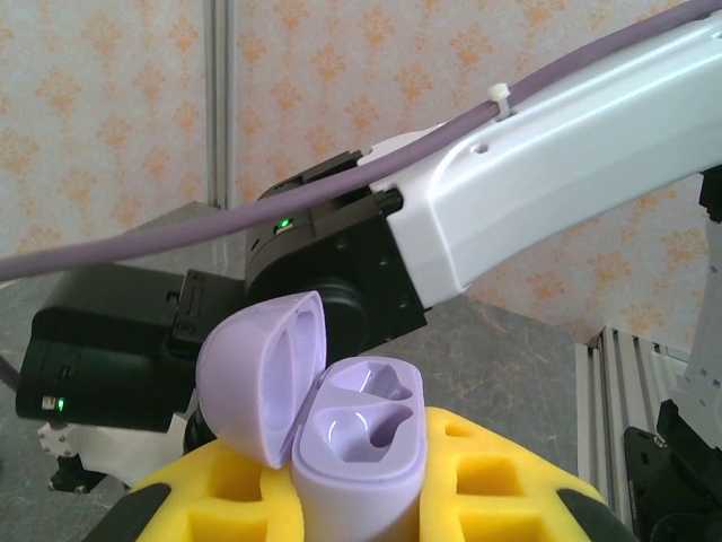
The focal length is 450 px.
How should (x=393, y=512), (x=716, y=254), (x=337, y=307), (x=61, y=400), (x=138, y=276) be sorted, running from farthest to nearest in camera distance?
(x=716, y=254)
(x=138, y=276)
(x=61, y=400)
(x=337, y=307)
(x=393, y=512)

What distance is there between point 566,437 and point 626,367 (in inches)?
7.74

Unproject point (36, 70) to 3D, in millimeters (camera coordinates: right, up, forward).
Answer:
(-375, 237, 517)

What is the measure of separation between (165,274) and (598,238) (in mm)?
625

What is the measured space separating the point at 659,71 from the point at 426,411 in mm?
153

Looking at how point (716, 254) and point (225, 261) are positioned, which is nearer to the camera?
point (716, 254)

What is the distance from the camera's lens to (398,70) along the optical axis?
65.6 centimetres

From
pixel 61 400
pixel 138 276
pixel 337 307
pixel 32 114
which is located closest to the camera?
pixel 337 307

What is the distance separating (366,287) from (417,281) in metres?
0.020

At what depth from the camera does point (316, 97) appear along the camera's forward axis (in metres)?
0.727

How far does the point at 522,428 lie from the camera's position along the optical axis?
491 mm

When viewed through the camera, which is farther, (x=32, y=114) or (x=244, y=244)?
(x=244, y=244)

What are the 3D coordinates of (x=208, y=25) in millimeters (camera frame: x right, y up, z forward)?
(-240, 402, 717)

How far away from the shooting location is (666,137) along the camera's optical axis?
6.41 inches

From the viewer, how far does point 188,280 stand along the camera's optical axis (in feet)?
0.664

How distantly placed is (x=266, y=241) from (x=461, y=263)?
0.250ft

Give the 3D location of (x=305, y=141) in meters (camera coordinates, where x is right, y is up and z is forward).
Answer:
(-0.088, 0.226, 0.771)

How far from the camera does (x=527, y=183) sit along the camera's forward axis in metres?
0.163

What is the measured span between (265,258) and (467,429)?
103mm

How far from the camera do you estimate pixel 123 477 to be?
238 mm

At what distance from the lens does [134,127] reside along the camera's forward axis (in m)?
0.666

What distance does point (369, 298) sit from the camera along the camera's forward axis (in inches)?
6.57
